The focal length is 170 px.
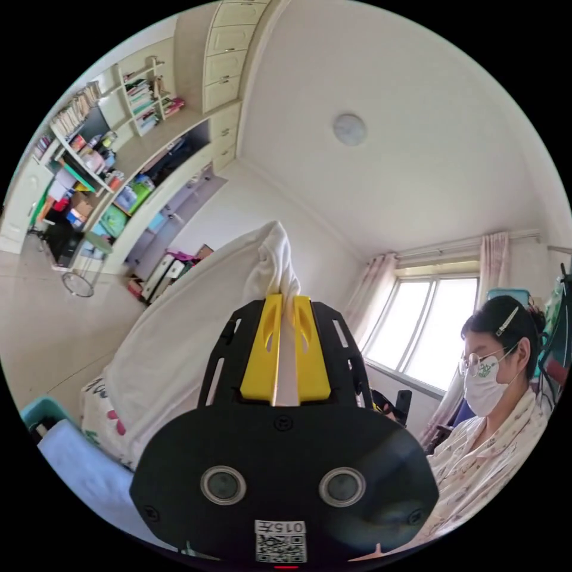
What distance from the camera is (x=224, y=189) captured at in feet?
8.424

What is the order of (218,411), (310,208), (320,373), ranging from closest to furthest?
1. (218,411)
2. (320,373)
3. (310,208)

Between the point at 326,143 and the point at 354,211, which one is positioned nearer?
the point at 326,143

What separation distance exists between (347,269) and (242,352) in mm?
3678

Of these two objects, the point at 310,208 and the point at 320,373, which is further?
the point at 310,208

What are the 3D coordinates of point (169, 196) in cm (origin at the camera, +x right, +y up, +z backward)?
(-173.8, 141.6, -187.7)

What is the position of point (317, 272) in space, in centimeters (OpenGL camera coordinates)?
(60.9, 39.6, -325.3)

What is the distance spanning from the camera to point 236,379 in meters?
0.064

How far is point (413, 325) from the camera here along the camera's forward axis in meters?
2.102

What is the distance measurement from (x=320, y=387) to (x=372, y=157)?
8.290 feet

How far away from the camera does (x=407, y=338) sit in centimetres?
207.8

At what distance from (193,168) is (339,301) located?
11.783ft

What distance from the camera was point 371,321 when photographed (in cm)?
260.9

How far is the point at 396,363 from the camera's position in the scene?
1.989m

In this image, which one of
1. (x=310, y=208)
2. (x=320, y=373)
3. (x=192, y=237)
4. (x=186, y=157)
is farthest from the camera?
(x=310, y=208)

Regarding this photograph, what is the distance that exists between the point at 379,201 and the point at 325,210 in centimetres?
106.9

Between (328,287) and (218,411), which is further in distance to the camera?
(328,287)

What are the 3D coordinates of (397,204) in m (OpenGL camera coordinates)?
(1.634, 1.312, -1.966)

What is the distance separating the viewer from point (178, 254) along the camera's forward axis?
6.734 ft

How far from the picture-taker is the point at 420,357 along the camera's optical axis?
5.630ft

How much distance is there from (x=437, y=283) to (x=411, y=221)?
1088 millimetres

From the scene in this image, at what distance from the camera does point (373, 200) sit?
7.109 feet

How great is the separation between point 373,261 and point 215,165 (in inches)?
142.37
